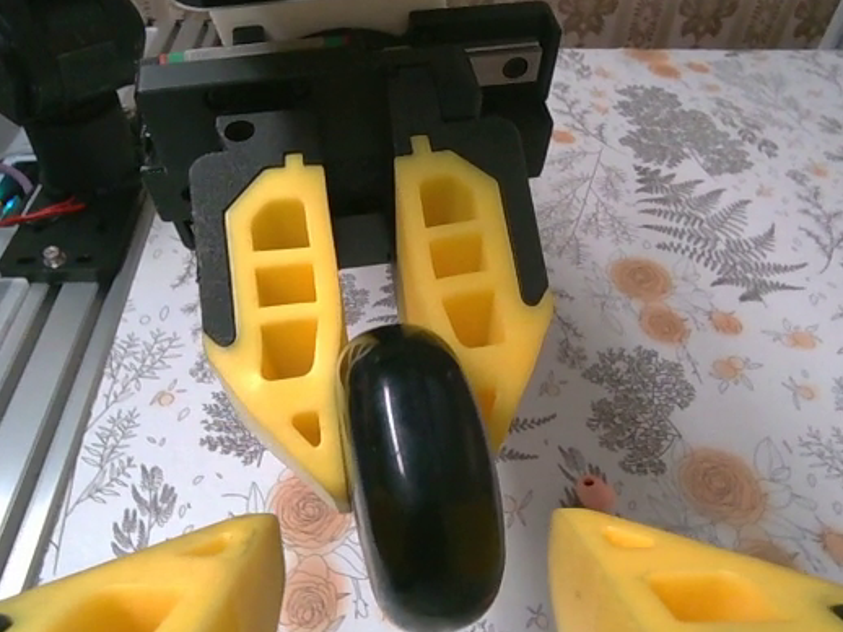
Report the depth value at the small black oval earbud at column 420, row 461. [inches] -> 4
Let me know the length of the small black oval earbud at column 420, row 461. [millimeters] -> 46
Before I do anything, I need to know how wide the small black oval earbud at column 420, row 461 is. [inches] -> 1
